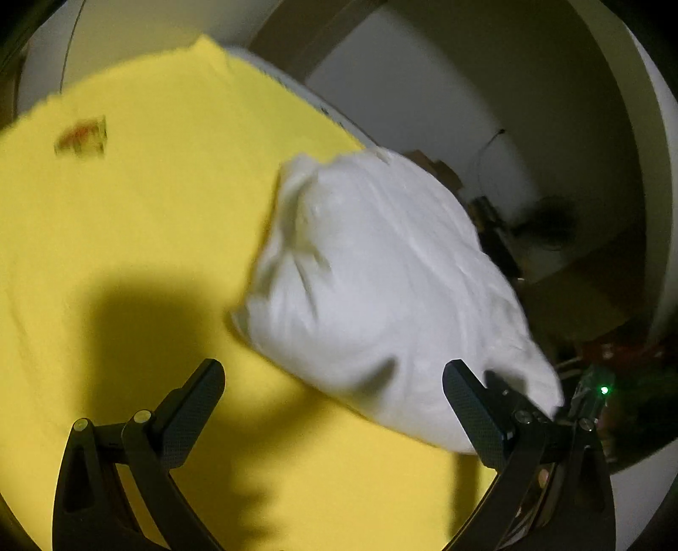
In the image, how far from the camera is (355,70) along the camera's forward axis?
1143mm

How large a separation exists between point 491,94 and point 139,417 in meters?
1.809

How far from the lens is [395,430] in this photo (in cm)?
19.4

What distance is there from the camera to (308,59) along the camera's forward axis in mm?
907

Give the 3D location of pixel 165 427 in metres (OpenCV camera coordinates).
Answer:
(-0.051, 0.044, 0.059)

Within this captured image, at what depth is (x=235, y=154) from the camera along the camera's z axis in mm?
201

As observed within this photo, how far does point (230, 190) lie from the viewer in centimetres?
18.3

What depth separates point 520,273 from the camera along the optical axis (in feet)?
4.834

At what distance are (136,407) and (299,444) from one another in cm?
9.8

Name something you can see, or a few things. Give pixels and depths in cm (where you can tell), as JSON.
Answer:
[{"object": "white padded garment", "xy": [373, 279]}, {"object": "yellow blanket", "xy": [127, 236], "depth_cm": 11.7}]

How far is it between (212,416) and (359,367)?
0.087 metres

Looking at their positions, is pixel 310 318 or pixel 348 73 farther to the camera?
pixel 348 73

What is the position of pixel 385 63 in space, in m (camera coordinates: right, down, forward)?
(0.296, -1.256, 1.069)

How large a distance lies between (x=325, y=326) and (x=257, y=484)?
10.0cm

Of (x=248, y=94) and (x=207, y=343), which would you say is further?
(x=248, y=94)

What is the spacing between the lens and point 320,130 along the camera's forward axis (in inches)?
12.74

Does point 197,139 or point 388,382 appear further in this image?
point 197,139

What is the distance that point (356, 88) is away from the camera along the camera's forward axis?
1.231m
